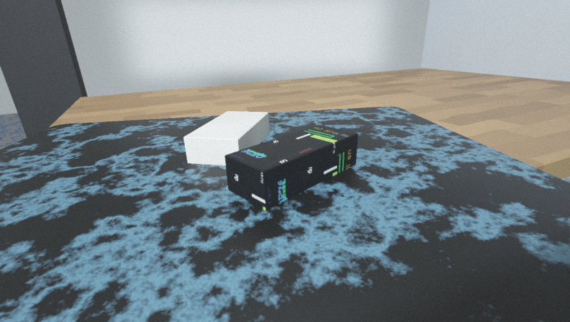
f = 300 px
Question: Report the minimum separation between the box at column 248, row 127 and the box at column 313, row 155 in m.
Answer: 0.033

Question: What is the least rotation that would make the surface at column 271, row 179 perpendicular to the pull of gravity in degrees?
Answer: 90

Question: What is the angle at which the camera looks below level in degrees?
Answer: 22

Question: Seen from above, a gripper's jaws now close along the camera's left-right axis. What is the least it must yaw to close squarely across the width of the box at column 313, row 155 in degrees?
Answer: 46

